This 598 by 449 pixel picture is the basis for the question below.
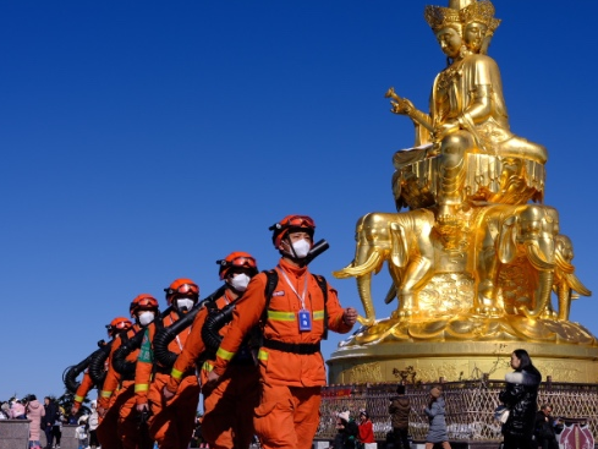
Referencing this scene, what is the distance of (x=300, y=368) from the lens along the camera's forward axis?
23.5 feet

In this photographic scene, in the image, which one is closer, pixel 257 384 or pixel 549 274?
pixel 257 384

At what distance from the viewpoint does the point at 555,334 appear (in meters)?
24.9

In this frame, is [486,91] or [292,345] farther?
[486,91]

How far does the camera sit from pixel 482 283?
1053 inches

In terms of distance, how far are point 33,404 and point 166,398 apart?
16033mm

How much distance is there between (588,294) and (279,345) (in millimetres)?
20555

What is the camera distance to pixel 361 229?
27.1m

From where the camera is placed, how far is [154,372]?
945 centimetres

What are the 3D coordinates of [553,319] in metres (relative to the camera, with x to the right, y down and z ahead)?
(5.71, 2.14, 25.76)

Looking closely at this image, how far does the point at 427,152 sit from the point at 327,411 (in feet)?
23.4

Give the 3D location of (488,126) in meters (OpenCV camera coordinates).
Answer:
(4.49, -2.32, 27.11)

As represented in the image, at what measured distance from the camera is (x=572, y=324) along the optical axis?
84.6 ft

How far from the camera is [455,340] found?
80.1ft

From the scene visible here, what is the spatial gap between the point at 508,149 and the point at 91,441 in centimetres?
1156

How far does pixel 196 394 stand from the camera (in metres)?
8.98

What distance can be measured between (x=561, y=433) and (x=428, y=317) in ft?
26.4

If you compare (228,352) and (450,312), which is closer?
(228,352)

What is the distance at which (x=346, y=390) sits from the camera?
22.9 meters

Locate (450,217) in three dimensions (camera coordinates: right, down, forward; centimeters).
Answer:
(353, -17, 2665)

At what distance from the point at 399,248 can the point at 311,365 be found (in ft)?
65.2
